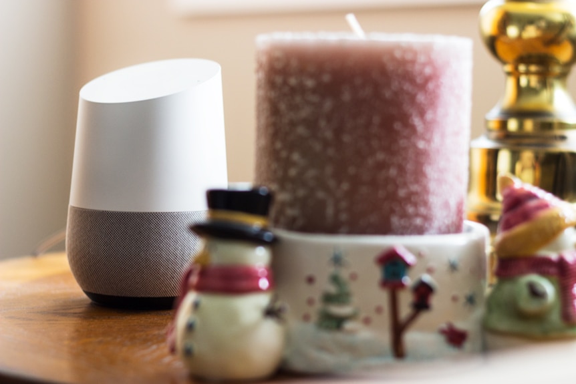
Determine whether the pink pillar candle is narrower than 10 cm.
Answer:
yes
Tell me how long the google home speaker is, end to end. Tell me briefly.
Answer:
12.4 cm or so.
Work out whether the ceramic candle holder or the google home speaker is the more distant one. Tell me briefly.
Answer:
That would be the google home speaker.
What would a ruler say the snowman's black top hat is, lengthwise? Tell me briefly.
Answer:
About 2.9 cm.
